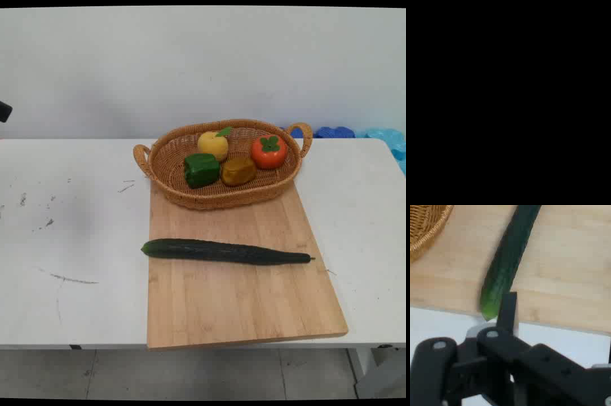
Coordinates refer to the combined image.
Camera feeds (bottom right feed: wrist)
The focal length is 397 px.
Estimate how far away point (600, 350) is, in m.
0.567
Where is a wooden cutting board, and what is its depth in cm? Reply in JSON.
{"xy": [586, 264], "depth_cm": 62.8}
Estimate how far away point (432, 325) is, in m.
0.555
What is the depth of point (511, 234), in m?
0.603
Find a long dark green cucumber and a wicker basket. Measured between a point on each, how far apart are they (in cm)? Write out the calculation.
Long dark green cucumber: at (518, 230), depth ≈ 60.7 cm
Wicker basket: at (428, 240), depth ≈ 54.7 cm
Difference in the image plane ≈ 12.0 cm
Depth difference = 60.7 - 54.7 = 6.0 cm
Distance = √(difference in the image plane² + depth difference²) = √(12.0² + 6.0²) = 13.4 cm
